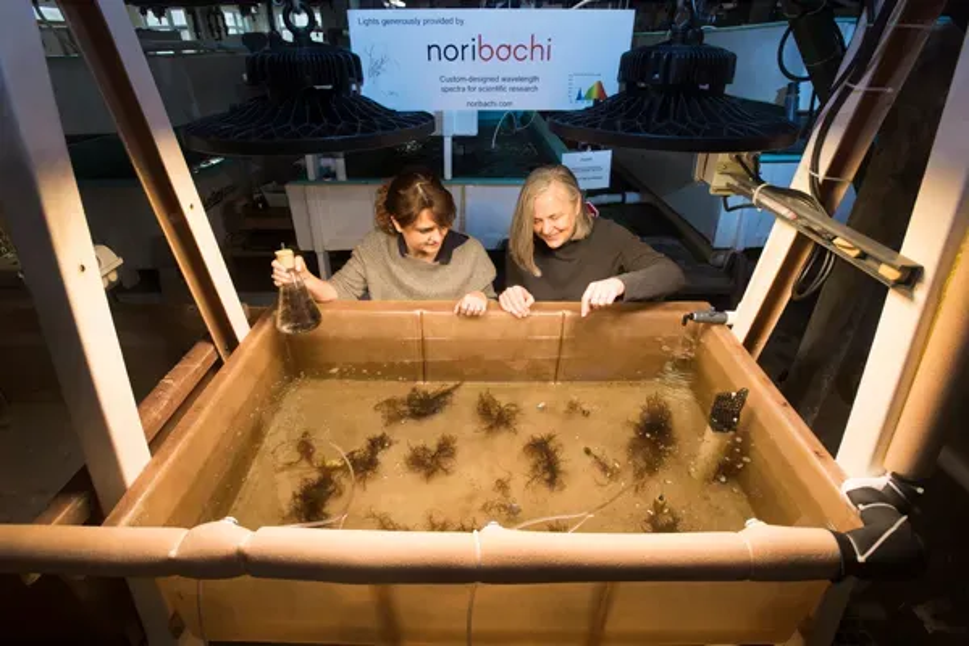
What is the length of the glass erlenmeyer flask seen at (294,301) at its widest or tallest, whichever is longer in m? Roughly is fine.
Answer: 0.2 m
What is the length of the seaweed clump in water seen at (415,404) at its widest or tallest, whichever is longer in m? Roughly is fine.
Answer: 0.2 m
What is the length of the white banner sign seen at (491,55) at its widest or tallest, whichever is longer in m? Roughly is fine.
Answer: 0.9 m
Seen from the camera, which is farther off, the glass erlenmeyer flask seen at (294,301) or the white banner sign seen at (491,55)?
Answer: the white banner sign
